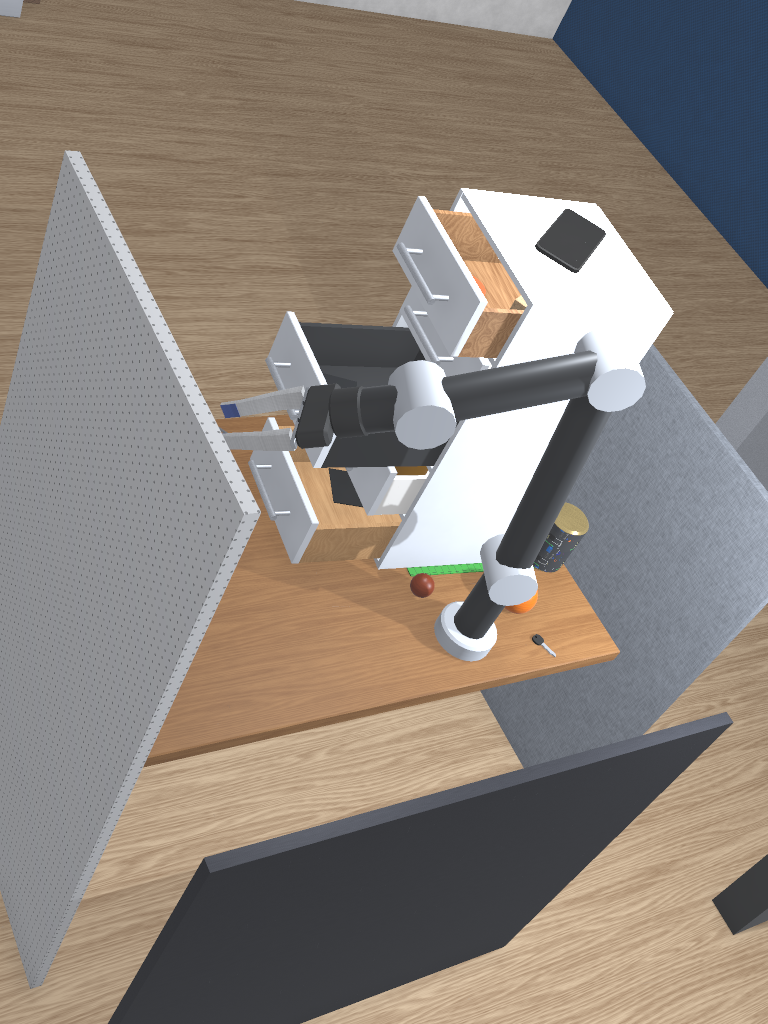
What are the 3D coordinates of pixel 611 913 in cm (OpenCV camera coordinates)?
(48.0, 84.7, 265.8)

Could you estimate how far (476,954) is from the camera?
2448mm

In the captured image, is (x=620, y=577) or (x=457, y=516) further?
(x=620, y=577)

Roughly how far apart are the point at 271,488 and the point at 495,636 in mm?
428

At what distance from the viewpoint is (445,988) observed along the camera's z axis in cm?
239.9

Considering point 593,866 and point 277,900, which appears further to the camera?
point 593,866

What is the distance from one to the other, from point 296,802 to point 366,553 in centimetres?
75.6

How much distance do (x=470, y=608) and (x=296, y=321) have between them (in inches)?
20.08

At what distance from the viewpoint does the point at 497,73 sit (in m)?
5.278

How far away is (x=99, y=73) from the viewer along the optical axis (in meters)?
4.107

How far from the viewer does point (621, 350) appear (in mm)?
1583

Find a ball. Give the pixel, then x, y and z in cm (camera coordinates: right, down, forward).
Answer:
(422,585), at (6.1, 11.7, 201.0)

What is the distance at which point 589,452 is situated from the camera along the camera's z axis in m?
1.692

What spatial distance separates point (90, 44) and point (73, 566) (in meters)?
3.018

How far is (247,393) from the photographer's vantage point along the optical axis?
3329 mm

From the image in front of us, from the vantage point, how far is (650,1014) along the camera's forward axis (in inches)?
99.61

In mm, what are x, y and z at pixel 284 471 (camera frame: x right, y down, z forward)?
(-156, -64, 1975)

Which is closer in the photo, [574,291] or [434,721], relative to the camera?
[574,291]
